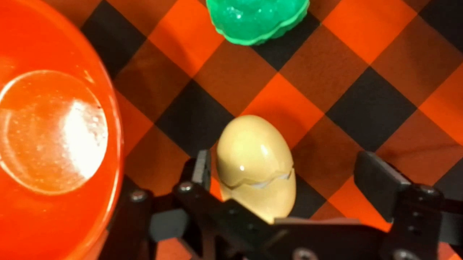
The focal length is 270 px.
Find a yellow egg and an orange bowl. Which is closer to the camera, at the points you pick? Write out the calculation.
Yellow egg: pixel (255, 151), depth ≈ 13.9 cm
Orange bowl: pixel (54, 231), depth ≈ 16.3 cm
Comparison: 13.9 < 16.3
Answer: yellow egg
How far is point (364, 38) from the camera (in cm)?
16.3
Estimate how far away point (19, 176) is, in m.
0.189
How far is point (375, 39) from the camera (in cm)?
16.3
